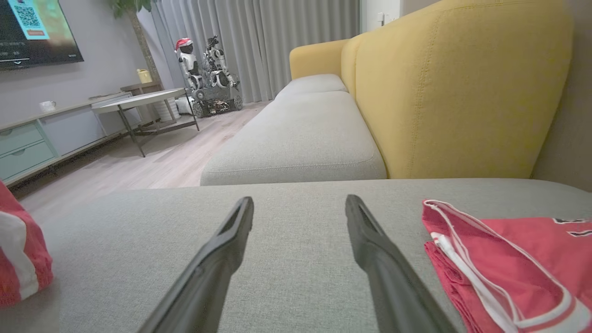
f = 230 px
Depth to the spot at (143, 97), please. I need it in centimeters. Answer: Around 200.1cm.
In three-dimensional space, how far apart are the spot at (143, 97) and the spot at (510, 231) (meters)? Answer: Estimated: 2.516m.
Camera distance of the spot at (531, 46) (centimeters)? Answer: Close to 38.5cm.
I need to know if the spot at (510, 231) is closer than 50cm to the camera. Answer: Yes.
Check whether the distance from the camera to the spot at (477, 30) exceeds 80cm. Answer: No.
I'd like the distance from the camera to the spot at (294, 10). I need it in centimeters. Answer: Looks like 314.6cm.
